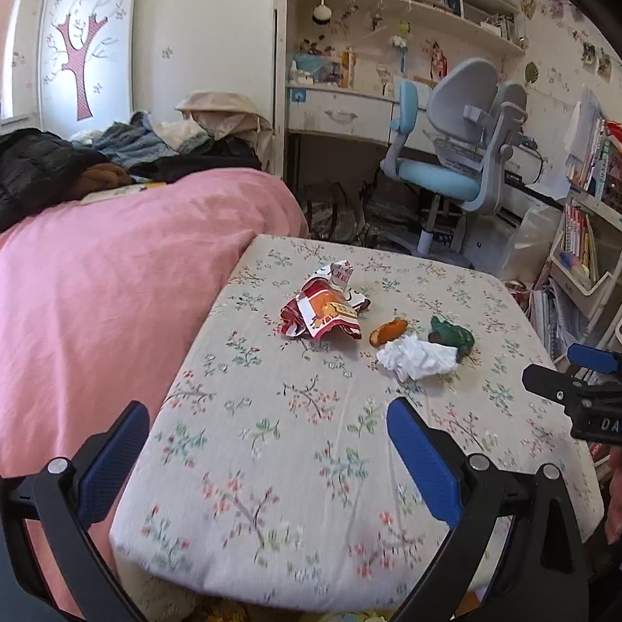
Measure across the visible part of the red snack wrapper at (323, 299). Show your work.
Actual size ≈ 9.7 cm
Edge pixels: (289, 300), (368, 299)
Size in the image = sqrt((368 - 289)^2 + (300 - 299)^2) = 79 px
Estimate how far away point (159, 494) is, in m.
0.175
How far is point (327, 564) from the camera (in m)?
0.141
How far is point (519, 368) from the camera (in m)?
0.274
